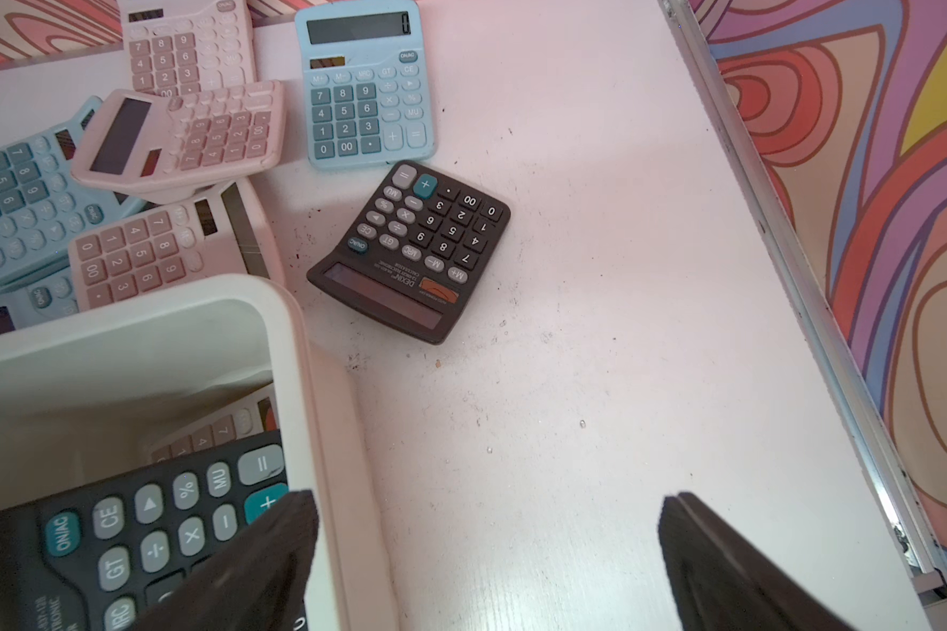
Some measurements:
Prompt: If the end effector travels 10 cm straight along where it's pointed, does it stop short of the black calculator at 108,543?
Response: No

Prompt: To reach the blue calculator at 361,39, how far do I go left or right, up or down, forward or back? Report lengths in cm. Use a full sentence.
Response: Getting the fingertips onto the blue calculator at 361,39 requires moving 13.4 cm to the left, 15.2 cm up and 36.0 cm forward.

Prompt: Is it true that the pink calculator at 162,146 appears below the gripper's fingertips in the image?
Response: No.

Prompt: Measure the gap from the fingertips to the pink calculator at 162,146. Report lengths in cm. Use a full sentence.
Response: Distance from the claw tips to the pink calculator at 162,146 is estimated at 39.4 cm.

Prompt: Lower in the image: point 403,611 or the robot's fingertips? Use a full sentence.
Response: In the image, point 403,611 appears lower than the robot's fingertips.

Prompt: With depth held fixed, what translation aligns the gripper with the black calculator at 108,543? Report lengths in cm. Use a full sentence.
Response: For the TCP to aim directly at the black calculator at 108,543, the required in-plane correction is 21.5 cm to the left and 10.9 cm down.

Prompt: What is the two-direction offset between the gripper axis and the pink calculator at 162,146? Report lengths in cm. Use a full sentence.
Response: In the gripper's frame, pointing the fingers straight at the pink calculator at 162,146 calls for a shift of 28.4 cm to the left and 6.8 cm up.

